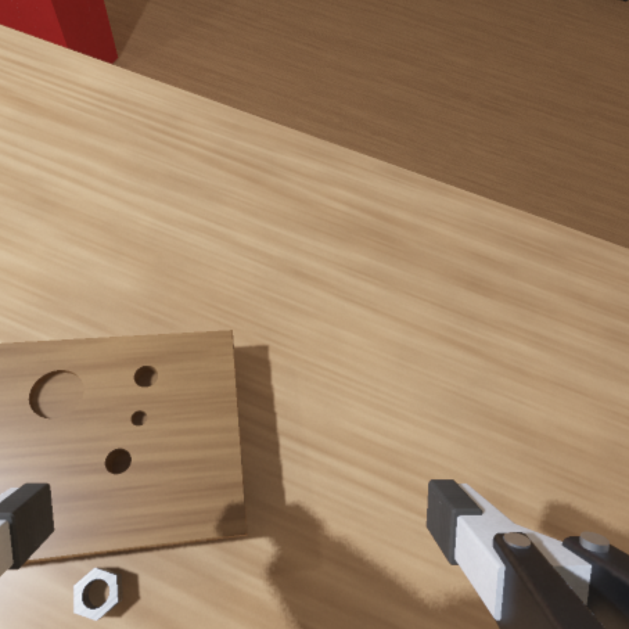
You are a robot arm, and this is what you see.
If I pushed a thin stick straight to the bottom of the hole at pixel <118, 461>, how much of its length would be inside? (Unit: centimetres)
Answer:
1.1
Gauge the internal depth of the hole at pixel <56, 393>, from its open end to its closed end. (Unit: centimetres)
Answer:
0.4
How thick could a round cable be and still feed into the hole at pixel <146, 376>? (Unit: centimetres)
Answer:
1.1
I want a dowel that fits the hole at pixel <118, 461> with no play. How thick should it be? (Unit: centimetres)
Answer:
1.1
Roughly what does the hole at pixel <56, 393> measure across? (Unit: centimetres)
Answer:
2.3
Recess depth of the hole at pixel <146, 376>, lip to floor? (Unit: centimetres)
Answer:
0.8
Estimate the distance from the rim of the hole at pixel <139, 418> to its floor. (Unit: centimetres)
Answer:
0.5
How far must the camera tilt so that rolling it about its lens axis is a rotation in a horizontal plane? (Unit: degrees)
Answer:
32
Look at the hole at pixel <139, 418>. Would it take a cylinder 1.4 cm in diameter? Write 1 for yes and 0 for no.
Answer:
0
